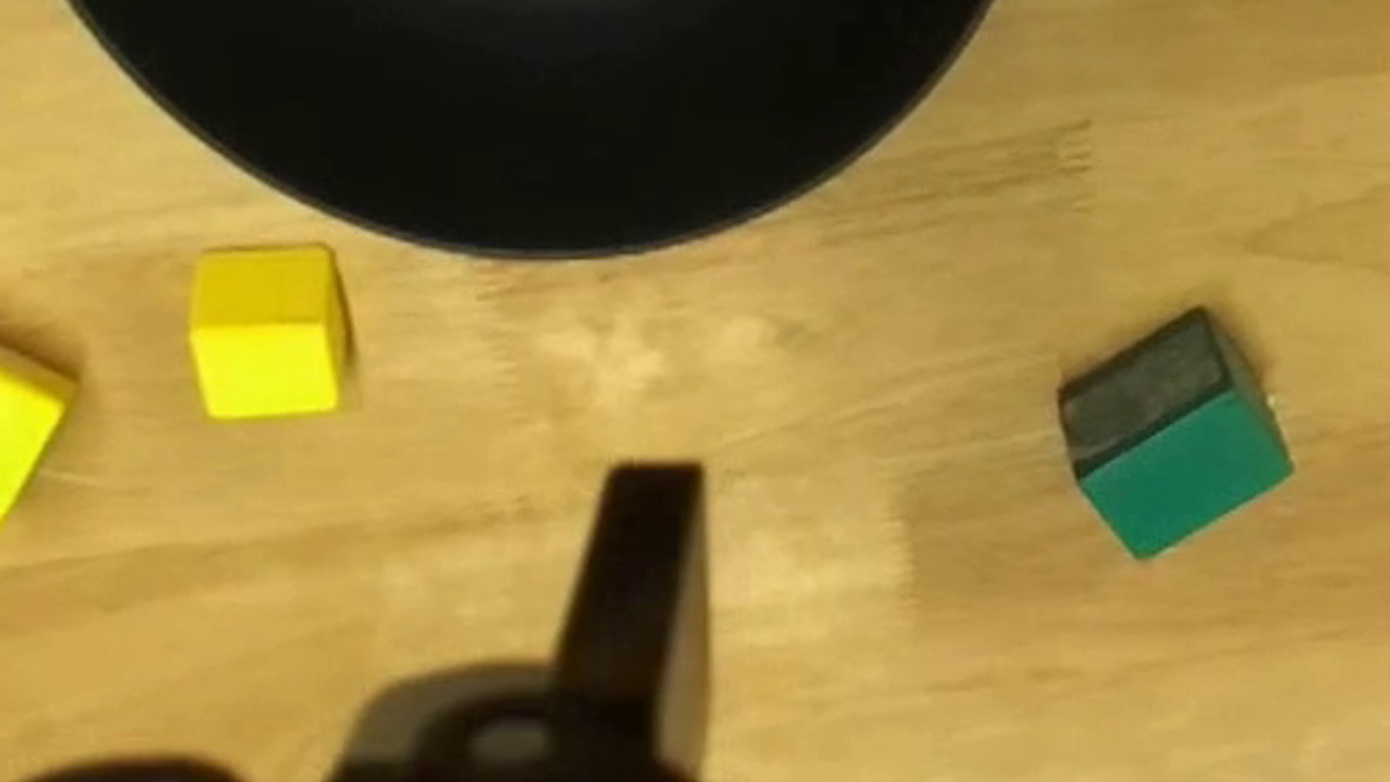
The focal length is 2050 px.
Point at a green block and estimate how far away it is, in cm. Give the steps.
Position in the image: (1168, 423)
Endpoints: (1081, 487), (1254, 385)
Span in pixels = √((1254 - 1081)² + (487 - 385)²) = 201 px
Real span ≈ 4.2 cm
Distance from the camera = focal length × real span / span in pixels = 2050 × 4.2 / 201 = 42.8 cm
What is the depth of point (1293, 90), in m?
0.432
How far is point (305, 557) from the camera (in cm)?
47.5
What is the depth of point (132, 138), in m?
0.422
